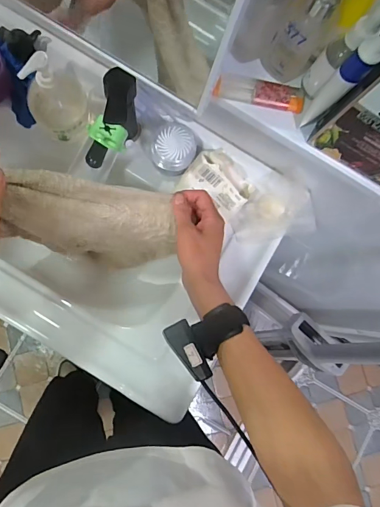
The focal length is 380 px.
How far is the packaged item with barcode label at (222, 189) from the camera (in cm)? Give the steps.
Endpoints: (191, 163), (247, 201)
Actual size ≈ 10.2 cm
Size in the image = √((247 - 191)² + (201 - 163)²) = 68 px
Distance from the camera = focal length × actual size / size in the image = 380 × 10.2 / 68 = 57.0 cm
